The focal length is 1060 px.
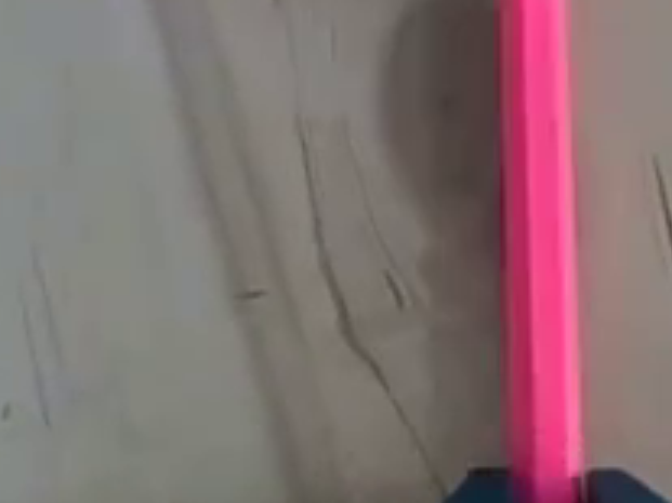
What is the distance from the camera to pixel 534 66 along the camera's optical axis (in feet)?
0.329

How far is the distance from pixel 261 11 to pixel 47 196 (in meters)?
0.027

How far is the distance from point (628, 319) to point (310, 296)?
0.030 m

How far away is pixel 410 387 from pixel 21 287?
0.119 feet

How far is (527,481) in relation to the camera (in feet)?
0.302

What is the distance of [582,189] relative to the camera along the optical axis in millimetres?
100

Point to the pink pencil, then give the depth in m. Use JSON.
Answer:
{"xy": [537, 241], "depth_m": 0.097}

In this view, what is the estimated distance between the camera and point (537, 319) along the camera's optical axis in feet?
0.312

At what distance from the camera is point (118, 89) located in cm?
10.3

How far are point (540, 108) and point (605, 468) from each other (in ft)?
0.112

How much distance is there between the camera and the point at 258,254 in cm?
9.9

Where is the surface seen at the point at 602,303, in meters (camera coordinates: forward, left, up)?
(0.097, -0.025, -0.005)

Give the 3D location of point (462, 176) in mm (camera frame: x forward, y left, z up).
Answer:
(100, -12, 7)

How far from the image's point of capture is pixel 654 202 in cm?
9.9

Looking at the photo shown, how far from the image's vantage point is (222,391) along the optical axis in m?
0.096
